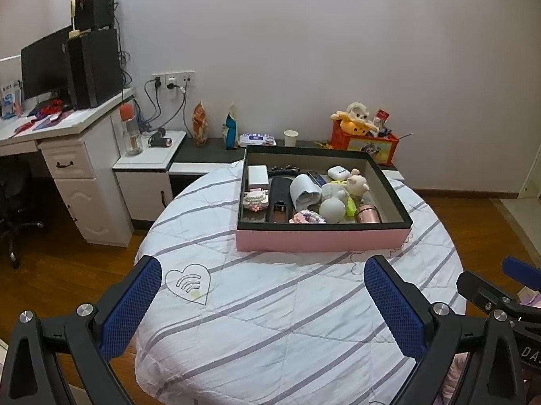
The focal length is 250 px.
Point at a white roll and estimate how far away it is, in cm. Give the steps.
Pixel: (304, 193)
Edge pixels: (299, 175), (310, 205)
Size in pixels = sqrt((310 - 299)^2 + (205 - 175)^2) = 32 px
True size: about 5.6 cm
Distance = focal length * true size / size in pixels = 250 * 5.6 / 32 = 43.8 cm
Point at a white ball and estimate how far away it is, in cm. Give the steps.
Pixel: (331, 210)
Edge pixels: (318, 210), (345, 210)
Size in pixels = 345 - 318 = 27 px
True size: about 4.5 cm
Distance = focal length * true size / size in pixels = 250 * 4.5 / 27 = 41.7 cm
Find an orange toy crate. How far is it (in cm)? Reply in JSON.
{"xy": [363, 142], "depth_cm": 114.7}
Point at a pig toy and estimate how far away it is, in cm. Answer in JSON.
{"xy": [357, 186], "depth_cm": 42.8}
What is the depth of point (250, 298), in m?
0.30
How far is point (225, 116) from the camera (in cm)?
132.1
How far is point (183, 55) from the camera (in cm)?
111.5
